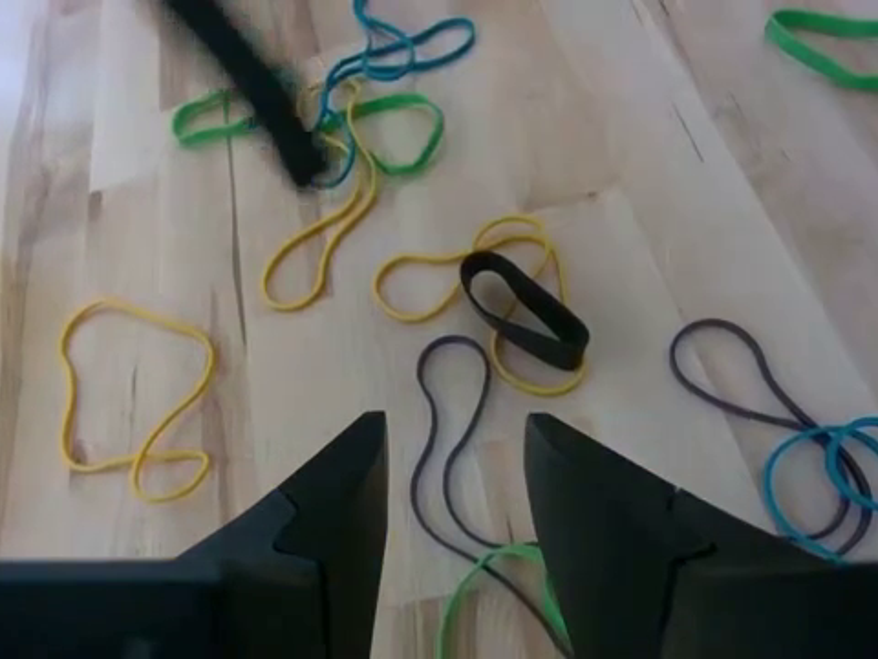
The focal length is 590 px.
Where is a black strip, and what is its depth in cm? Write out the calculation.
Pixel: (558, 350)
Opposite edges: (461, 263), (582, 360)
Size in pixels = sqrt((582 - 461)**2 + (360 - 263)**2) = 155 px
True size ~ 6.1 cm
Depth = focal length * true size / size in pixels = 590 * 6.1 / 155 = 23.2 cm
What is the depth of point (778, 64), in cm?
25.6
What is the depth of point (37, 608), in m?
0.035
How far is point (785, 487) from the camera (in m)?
0.190
